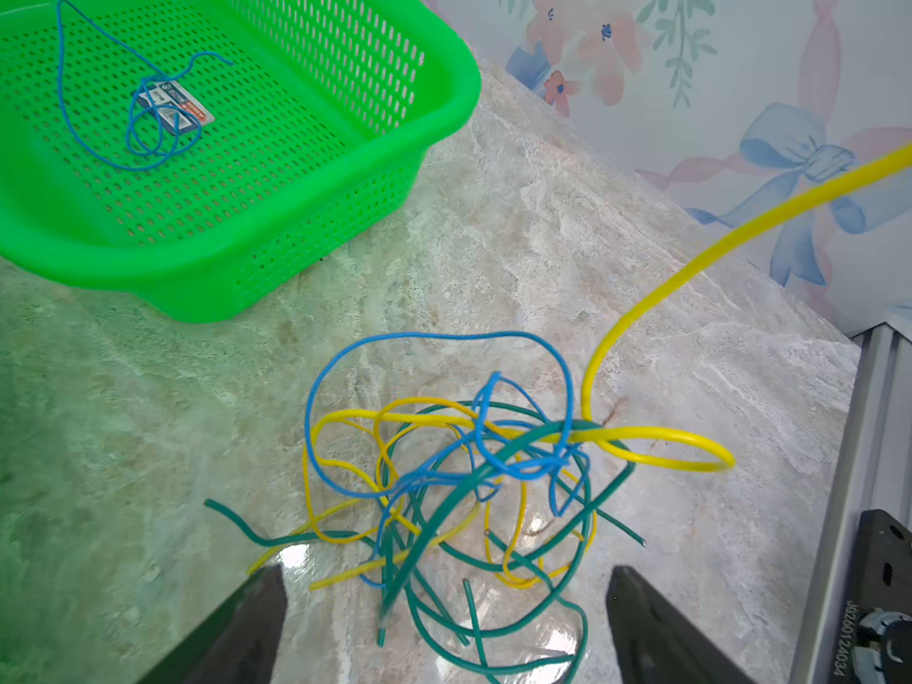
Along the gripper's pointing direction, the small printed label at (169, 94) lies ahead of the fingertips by 30.4 cm.
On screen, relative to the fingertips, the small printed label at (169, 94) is higher.
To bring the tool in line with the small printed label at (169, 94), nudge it left.
